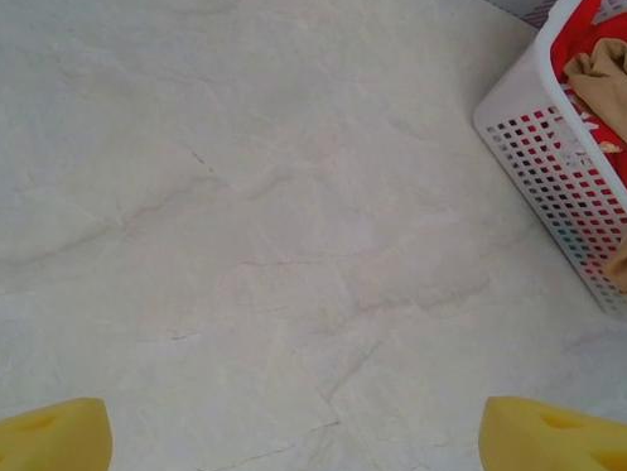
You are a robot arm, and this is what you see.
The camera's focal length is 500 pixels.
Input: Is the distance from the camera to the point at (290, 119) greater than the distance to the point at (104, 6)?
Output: yes
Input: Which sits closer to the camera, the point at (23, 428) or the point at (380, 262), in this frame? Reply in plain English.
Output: Comparing the point at (23, 428) with the point at (380, 262), the nearer to the camera is the point at (23, 428).
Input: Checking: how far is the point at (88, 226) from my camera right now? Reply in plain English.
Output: The camera sees the point at (88, 226) at a depth of 274 millimetres.
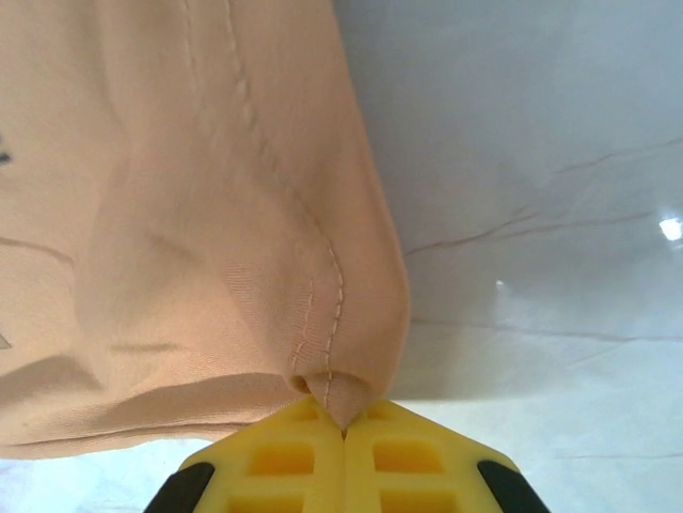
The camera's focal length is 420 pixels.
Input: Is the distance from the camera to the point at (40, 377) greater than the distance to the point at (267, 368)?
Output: yes
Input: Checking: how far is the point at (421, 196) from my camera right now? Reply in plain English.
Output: The camera sees the point at (421, 196) at a depth of 71 millimetres.
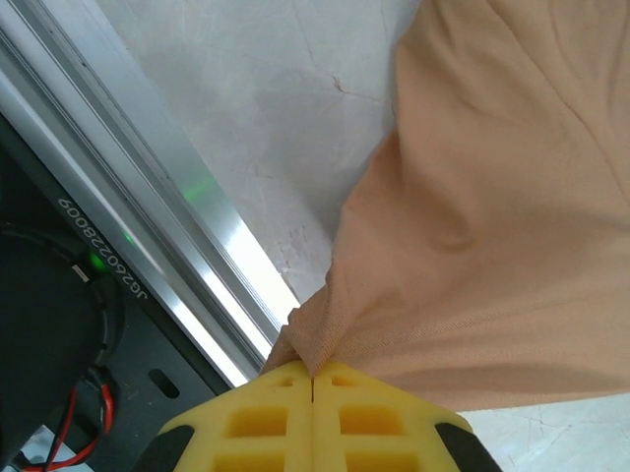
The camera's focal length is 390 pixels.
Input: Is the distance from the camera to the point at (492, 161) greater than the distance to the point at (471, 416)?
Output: no
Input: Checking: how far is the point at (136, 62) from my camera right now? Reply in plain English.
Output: The camera sees the point at (136, 62) at a depth of 129 millimetres.
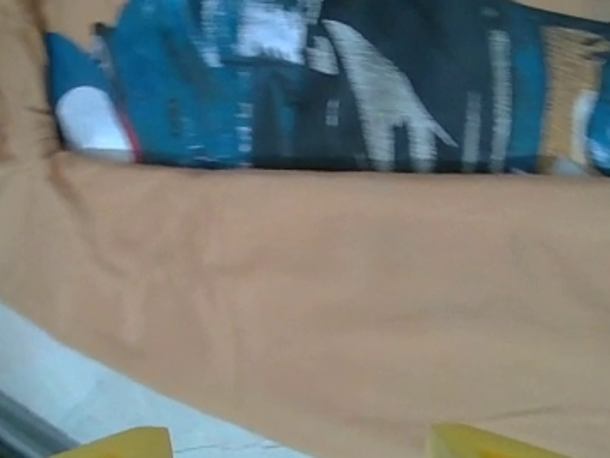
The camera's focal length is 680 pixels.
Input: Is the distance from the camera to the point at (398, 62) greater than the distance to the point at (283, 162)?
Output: no
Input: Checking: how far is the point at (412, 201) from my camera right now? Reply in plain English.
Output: The camera sees the point at (412, 201) at a depth of 198 millimetres.
